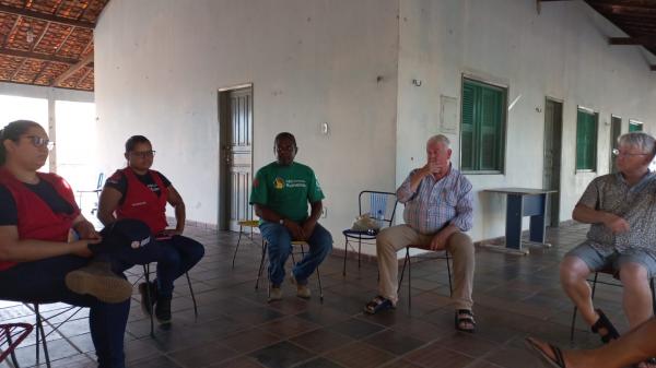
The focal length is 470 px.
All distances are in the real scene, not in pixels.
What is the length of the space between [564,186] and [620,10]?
336cm

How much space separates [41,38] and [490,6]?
31.1 feet

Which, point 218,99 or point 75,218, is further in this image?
point 218,99

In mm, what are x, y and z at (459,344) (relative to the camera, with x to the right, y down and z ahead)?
(731, 892, 2588)

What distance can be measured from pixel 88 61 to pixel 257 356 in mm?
11402

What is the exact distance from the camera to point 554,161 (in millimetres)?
7277

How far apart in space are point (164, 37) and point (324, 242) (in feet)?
18.0

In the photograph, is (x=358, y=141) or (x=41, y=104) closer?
(x=358, y=141)

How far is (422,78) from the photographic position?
4637 mm

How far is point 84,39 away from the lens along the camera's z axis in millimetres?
10742

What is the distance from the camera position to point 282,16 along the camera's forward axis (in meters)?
5.46

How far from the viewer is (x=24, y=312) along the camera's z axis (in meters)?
3.11

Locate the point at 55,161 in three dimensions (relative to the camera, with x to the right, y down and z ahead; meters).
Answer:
(-8.26, -0.70, 14.12)

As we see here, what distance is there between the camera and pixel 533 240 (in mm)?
5898

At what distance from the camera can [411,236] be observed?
3.18 meters

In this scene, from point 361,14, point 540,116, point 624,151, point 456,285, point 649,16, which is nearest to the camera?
point 624,151

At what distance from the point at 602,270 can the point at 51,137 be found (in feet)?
50.8

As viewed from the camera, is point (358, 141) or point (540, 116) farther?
point (540, 116)

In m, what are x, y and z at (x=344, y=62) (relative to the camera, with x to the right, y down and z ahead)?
(0.18, -1.26, 4.83)

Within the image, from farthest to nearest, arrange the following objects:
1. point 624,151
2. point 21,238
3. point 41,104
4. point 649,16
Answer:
point 41,104 > point 649,16 > point 624,151 > point 21,238

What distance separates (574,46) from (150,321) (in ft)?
24.4

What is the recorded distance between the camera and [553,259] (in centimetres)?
500

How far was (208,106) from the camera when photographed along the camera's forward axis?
6.59m
